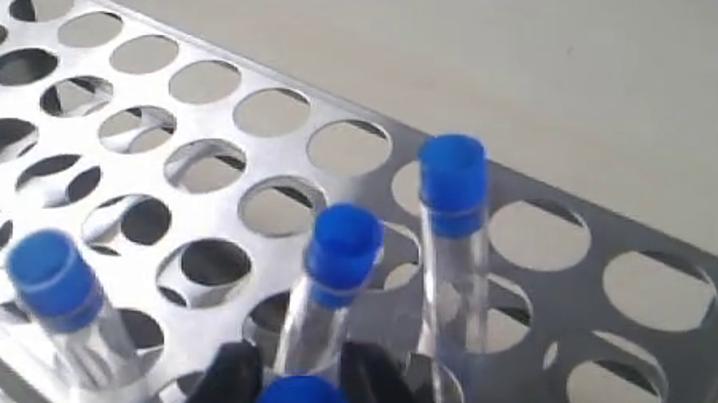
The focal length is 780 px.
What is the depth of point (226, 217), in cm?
18.2
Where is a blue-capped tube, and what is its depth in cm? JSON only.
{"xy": [454, 163], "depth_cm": 13.3}
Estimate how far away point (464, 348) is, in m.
0.149
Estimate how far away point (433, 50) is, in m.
0.399
